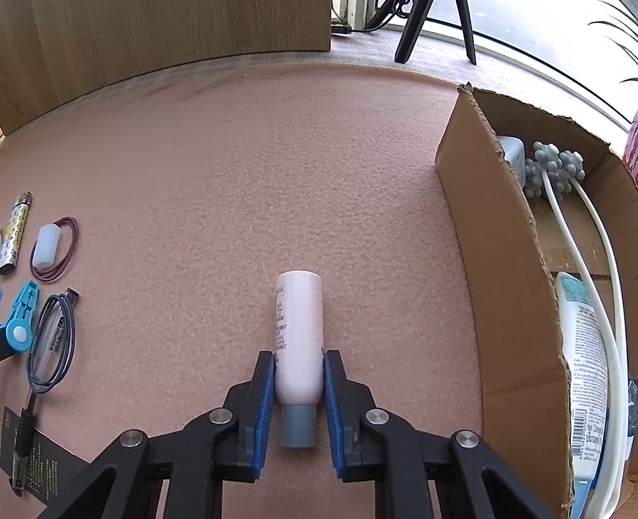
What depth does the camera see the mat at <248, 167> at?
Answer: 17.9 cm
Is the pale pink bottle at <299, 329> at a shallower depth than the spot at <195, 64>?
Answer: Yes
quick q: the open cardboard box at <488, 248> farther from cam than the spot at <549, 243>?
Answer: No
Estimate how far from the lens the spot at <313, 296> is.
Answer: 12.0 cm
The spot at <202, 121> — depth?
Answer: 20.4 cm
